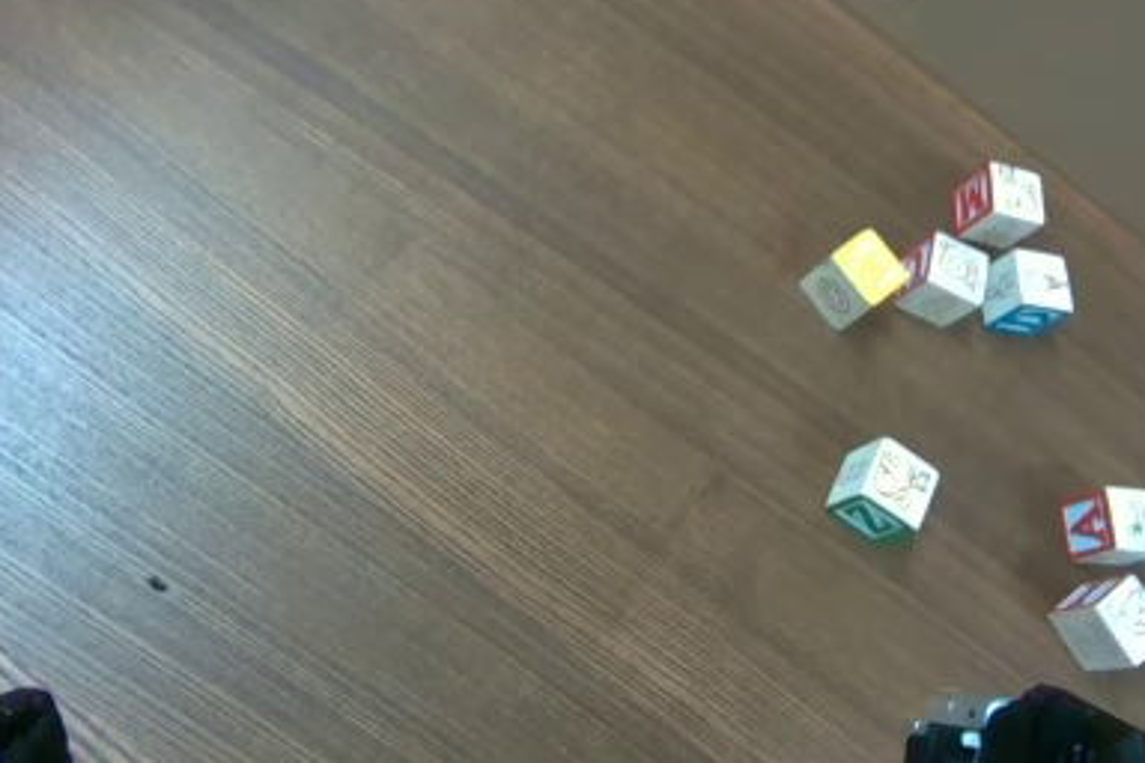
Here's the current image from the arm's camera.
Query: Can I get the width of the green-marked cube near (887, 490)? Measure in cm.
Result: Somewhere near 3.9 cm.
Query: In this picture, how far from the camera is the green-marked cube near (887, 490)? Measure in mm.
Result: It's roughly 401 mm from the lens.
